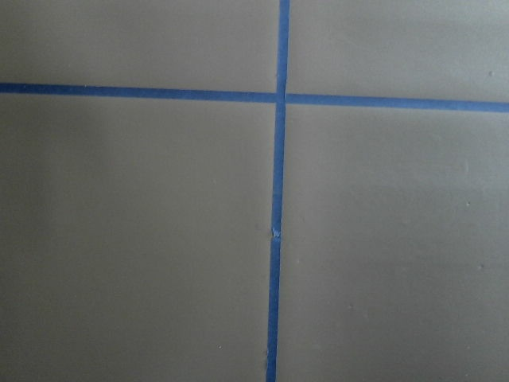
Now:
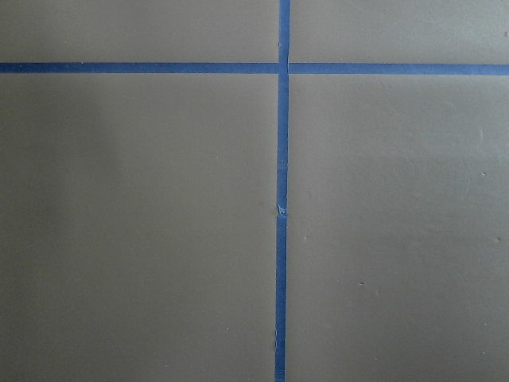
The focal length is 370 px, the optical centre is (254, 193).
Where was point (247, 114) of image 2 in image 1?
[245, 140]
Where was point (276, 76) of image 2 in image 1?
[273, 105]
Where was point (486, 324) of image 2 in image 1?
[468, 347]
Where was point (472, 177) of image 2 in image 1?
[457, 207]
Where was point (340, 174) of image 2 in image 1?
[333, 201]
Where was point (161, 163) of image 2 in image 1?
[160, 186]
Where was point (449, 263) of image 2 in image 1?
[435, 288]
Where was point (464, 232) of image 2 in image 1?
[449, 259]
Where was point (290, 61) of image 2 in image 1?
[287, 92]
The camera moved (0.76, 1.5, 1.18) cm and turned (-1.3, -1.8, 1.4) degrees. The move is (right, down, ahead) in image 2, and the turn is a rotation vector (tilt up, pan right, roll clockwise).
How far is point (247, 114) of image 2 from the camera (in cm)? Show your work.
Match in image 1: (245, 140)
Lens distortion: small
With the camera's turn undone = (245, 140) rotated by (1.3, 1.8, -1.4) degrees = (255, 132)
Shift in y = 132 − 114 = 18 px
Pixels from centre = 132 − 193 = -61 px
Depth = (focal length × move down − pixels from centre × move ahead) / shift = (370 × 1.5 − (-61) × 1.18) / 18 = (555 − (-71.98)) / 18 = 626.98 / 18 = 34.8 cm
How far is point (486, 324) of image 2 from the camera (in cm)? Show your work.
Match in image 1: (468, 347)
Lens distortion: small
With the camera's turn undone = (468, 347) rotated by (1.3, 1.8, -1.4) degrees = (485, 335)
Shift in y = 335 − 324 = 11 px
Pixels from centre = 335 − 193 = 142 px
Depth = (focal length × move down − pixels from centre × move ahead) / shift = (370 × 1.5 − 142 × 1.18) / 11 = (555 − 167.56) / 11 = 387.44 / 11 = 35.2 cm
